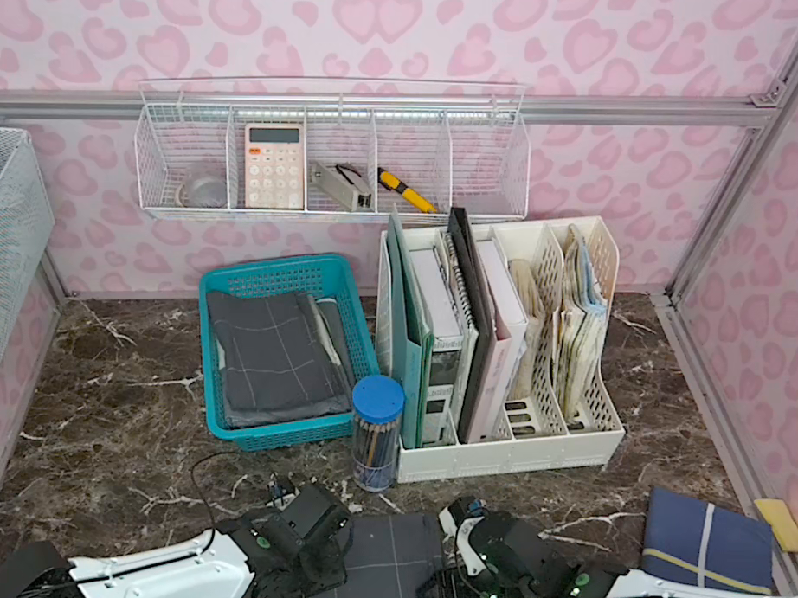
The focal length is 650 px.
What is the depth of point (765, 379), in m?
1.046
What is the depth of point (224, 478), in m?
0.990
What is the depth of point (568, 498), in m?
0.963
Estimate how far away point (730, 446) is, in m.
1.033
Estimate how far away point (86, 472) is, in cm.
99.7
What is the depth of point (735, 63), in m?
0.944
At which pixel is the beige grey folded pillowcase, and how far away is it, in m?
(328, 313), 1.156 m
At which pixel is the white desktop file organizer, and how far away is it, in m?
(502, 340), 0.762 m
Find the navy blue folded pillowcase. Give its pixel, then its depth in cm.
(687, 536), 91.4 cm
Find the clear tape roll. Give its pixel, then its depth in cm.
(195, 193), 95.2 cm
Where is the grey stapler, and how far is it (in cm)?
(352, 196), 90.5 cm
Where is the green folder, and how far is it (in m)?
(416, 345), 0.750 m
